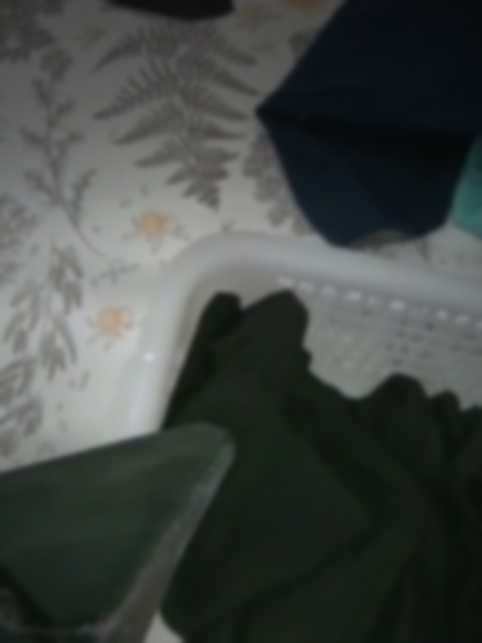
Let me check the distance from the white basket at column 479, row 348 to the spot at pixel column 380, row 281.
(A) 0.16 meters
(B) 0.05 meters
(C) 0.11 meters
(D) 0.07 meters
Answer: D
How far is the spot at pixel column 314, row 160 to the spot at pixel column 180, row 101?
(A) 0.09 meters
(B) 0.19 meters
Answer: A
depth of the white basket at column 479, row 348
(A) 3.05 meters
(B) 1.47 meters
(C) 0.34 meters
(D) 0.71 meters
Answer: C
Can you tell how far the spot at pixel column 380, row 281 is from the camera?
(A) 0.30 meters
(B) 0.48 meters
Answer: A
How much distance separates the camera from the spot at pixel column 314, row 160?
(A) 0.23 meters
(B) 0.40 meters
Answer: B
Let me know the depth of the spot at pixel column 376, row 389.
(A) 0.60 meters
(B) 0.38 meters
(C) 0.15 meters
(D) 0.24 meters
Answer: B
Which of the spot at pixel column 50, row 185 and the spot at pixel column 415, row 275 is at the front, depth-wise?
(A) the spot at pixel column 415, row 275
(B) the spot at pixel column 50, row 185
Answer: A
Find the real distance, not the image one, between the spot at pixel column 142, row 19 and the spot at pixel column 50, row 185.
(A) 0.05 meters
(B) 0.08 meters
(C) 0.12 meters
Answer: C
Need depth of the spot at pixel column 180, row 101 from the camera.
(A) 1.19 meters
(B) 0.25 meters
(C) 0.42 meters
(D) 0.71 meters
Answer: C
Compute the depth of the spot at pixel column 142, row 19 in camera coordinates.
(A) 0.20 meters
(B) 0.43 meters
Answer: B
